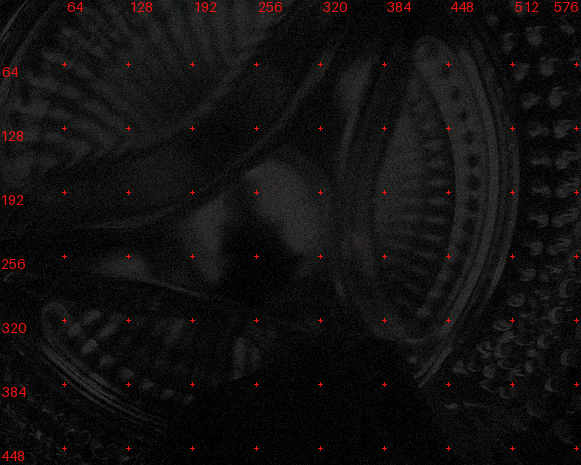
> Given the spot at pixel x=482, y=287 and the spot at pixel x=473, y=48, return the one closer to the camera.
the spot at pixel x=473, y=48
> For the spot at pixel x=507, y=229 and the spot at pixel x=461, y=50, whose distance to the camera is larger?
the spot at pixel x=507, y=229
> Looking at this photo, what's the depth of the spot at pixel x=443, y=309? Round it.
22 cm
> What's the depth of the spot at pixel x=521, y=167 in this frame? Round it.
16 cm
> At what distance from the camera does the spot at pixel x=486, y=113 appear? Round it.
17 cm
